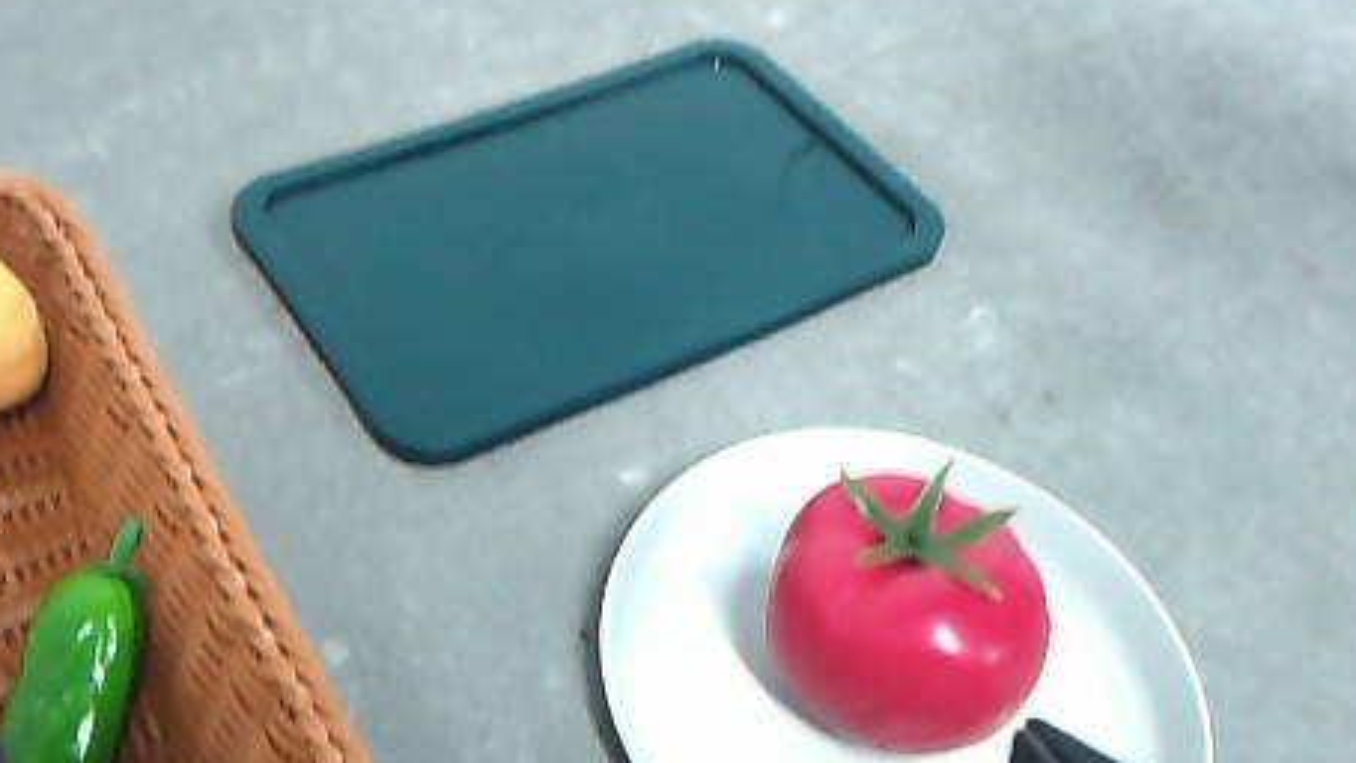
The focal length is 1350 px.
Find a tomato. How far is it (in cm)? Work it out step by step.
Position in the image: (904, 588)
Edges: (766, 623), (1045, 598)
Apparent span = √((1045 − 766)² + (623 − 598)²) = 280 px
Actual span ≈ 7.8 cm
Depth = focal length × actual span ÷ apparent span = 1350 × 7.8 ÷ 280 = 37.6 cm
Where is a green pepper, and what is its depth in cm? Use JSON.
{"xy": [64, 713], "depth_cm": 36.2}
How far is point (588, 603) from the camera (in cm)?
44.7
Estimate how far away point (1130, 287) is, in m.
0.570
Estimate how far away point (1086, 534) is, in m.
0.458
